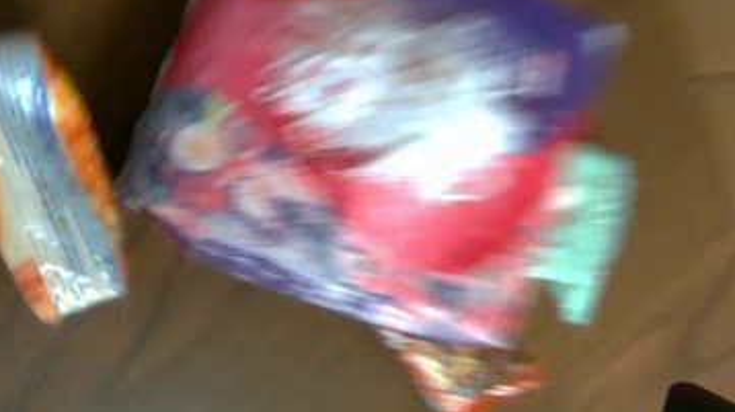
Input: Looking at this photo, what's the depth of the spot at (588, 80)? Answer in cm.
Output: 23.1 cm, roughly.
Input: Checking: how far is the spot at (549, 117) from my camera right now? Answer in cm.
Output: It's about 21.7 cm away.
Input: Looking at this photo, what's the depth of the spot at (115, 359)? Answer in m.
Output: That's 0.230 m.
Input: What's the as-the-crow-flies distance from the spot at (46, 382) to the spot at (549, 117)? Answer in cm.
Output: I'd say 18.9 cm.
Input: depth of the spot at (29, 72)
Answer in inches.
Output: The depth is 6.5 in.
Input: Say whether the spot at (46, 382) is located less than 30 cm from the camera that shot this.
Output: Yes
